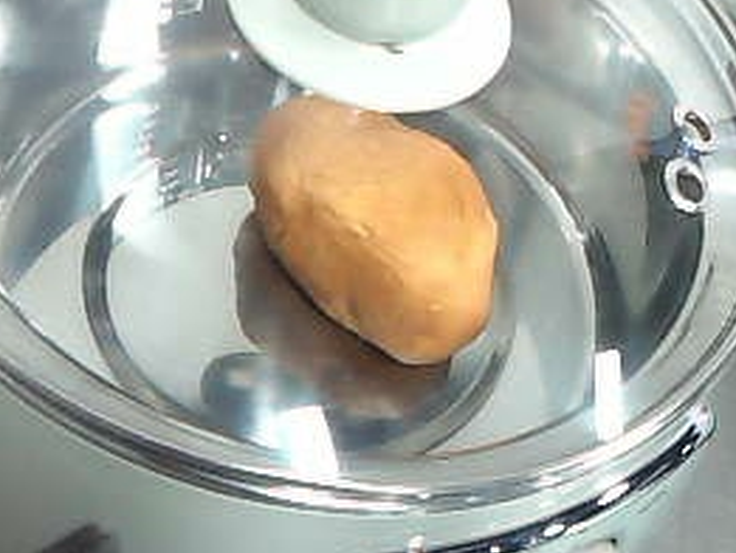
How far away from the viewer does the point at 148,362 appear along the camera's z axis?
39.6 centimetres

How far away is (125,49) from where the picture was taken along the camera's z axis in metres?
0.41

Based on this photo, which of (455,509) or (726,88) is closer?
(455,509)

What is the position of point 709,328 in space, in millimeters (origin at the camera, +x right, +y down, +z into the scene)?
(87, 14, 320)

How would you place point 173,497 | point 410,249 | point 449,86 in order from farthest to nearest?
point 410,249 → point 449,86 → point 173,497

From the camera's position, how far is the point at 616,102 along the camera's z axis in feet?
1.33

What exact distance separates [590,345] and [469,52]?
136 mm

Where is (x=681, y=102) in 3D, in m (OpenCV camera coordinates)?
(0.094, -0.053, 0.379)

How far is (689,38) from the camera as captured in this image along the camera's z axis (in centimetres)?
38.5

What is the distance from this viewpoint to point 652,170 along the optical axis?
38.6 cm

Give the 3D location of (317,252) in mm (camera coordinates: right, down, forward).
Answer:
(-15, -7, 378)

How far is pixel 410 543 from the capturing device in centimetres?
28.3

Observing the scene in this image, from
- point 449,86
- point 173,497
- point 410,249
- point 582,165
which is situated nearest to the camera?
point 173,497

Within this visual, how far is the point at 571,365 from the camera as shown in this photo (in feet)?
1.34

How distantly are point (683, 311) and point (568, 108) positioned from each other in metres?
0.12

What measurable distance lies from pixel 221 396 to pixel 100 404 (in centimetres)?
12.2

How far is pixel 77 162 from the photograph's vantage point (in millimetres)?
407

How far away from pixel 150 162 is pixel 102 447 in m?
0.17

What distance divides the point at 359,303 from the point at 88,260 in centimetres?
8.8

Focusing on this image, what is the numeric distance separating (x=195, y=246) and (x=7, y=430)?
143 mm

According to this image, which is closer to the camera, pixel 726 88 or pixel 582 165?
pixel 726 88

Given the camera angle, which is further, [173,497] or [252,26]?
[252,26]

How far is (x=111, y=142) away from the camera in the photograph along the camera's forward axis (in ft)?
1.36
